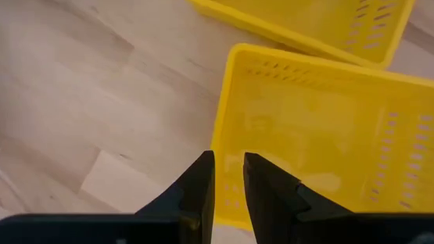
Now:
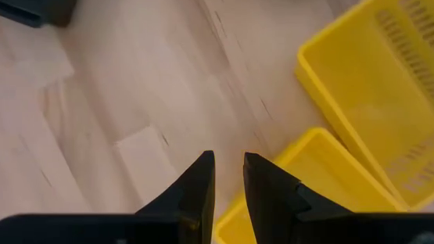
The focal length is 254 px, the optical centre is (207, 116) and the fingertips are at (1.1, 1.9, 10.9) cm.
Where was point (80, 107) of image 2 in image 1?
[28, 176]
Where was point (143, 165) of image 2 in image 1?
[120, 191]
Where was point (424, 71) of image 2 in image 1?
out of view
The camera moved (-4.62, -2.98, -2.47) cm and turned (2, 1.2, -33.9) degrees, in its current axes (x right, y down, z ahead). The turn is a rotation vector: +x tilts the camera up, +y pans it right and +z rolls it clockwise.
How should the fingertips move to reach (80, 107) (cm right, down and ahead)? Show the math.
Match in image 1: (28, 176)
Lens distortion: small
With the camera's turn undone = (28, 176) rotated by (-2, -1.2, 33.9) degrees = (14, 72)
Parallax in x = 14 - 80 = -66 px
Pixels from centre = 14 - 207 = -193 px
Depth = (focal length * move right - pixels from centre * move ahead) / parallax = (254 * (-4.62) - (-193) * (-2.47)) / (-66) = (-1173.48 - 476.71) / (-66) = -1650.19 / (-66) = 25.0 cm
Right of the camera = (x - centre x) * depth / focal length = (80 - 207) * 25.0 / 254 = -12.5 cm
Down from the camera = (y - centre y) * depth / focal length = (107 - 116) * 25.0 / 254 = -0.9 cm
From the fingertips = (right, down, depth) - fingertips = (-12.5, -0.9, 25.0) - (1.1, 1.9, 10.9) = (-13.6, -2.8, 14.1) cm
Is that point where the fingertips would close? no
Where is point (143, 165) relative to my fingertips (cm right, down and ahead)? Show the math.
Match in image 1: (120, 191)
Lens distortion: small
With the camera's turn undone = (120, 191) rotated by (-2, -1.2, 33.9) degrees = (84, 137)
Parallax in x = 84 - 143 = -59 px
Pixels from centre = 84 - 207 = -123 px
Depth = (focal length * move right - pixels from centre * move ahead) / parallax = (254 * (-4.62) - (-123) * (-2.47)) / (-59) = (-1173.48 - 303.81) / (-59) = -1477.29 / (-59) = 25.0 cm
Right of the camera = (x - centre x) * depth / focal length = (143 - 207) * 25.0 / 254 = -6.3 cm
Down from the camera = (y - centre y) * depth / focal length = (165 - 116) * 25.0 / 254 = 4.8 cm
From the fingertips = (right, down, depth) - fingertips = (-6.3, 4.8, 25.0) - (1.1, 1.9, 10.9) = (-7.4, 2.9, 14.1) cm
Is that point where the fingertips would close? no
